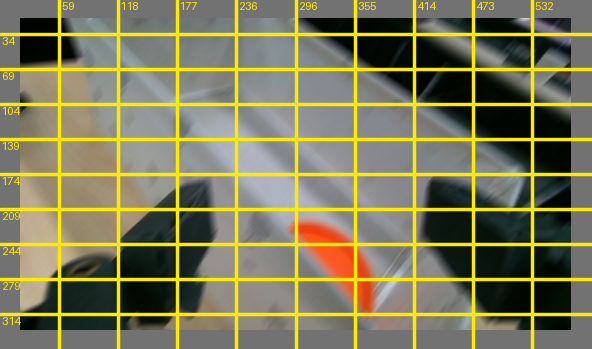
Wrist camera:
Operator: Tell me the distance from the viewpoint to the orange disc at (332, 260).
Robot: I'd estimate 14.0 inches.
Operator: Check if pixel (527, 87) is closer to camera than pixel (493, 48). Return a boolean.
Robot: True
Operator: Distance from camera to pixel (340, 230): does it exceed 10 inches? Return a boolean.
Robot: True
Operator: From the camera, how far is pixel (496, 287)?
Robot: I'd say 2.6 inches.
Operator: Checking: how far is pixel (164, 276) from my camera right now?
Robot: 2.5 inches.
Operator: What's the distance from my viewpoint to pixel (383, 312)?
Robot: Roughly 13.1 inches from the viewpoint.
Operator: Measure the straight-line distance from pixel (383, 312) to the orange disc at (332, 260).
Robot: About 3.3 inches apart.
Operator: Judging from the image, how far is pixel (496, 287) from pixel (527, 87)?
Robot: Around 46.1 inches, point to point.
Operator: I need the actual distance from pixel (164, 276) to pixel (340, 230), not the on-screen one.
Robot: Best guess: 14.8 inches.
